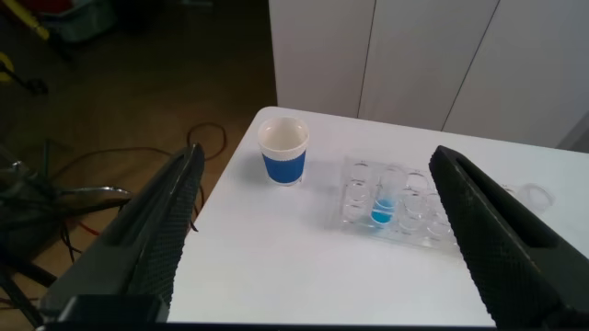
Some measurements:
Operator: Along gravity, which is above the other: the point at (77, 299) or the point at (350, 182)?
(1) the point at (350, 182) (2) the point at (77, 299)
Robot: (2) the point at (77, 299)
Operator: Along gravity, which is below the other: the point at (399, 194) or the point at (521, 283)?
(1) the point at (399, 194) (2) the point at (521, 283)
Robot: (1) the point at (399, 194)
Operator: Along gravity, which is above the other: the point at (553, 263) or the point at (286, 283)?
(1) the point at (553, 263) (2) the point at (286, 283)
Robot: (1) the point at (553, 263)
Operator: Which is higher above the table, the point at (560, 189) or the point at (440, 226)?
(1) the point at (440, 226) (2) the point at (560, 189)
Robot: (1) the point at (440, 226)
